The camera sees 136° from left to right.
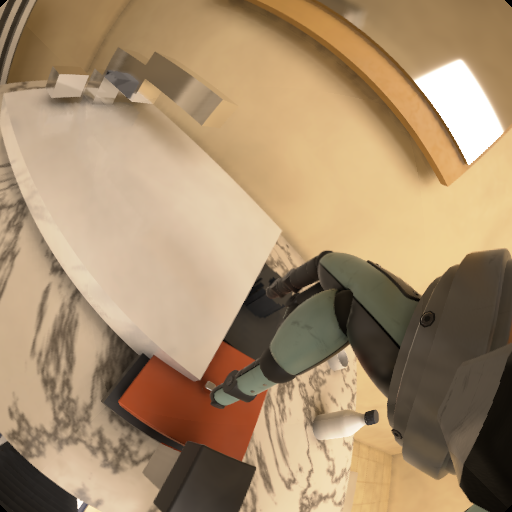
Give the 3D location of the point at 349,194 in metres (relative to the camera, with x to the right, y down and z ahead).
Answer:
(0.309, -0.203, 0.647)

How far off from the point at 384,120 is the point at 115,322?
2.647 ft

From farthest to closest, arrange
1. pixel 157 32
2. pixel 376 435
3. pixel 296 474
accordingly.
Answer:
pixel 376 435
pixel 157 32
pixel 296 474

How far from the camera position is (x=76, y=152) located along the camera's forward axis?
0.219m

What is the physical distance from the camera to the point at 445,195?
0.521 meters

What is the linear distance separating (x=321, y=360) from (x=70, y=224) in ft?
0.868

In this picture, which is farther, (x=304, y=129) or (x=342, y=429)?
(x=304, y=129)

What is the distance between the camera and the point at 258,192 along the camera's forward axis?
2.429 feet

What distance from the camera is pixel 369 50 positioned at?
0.334m

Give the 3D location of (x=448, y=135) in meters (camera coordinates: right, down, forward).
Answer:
(0.549, -0.344, 0.368)

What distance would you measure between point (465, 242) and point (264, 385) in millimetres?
940

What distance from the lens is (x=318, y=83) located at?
50.4 centimetres

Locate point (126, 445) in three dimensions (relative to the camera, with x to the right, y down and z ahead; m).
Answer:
(-0.158, 0.231, 0.155)

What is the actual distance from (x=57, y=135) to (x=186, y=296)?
1.110ft

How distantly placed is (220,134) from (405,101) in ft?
2.005

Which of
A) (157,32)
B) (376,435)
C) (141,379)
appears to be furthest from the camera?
(376,435)

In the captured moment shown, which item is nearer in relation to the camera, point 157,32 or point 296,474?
point 296,474

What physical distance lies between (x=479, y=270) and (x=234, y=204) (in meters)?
0.455

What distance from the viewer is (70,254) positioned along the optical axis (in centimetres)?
17.4

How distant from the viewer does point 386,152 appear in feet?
1.778

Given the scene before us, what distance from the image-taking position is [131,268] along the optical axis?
0.212 metres

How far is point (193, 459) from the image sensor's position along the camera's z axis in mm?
86

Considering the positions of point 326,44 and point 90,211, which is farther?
point 326,44
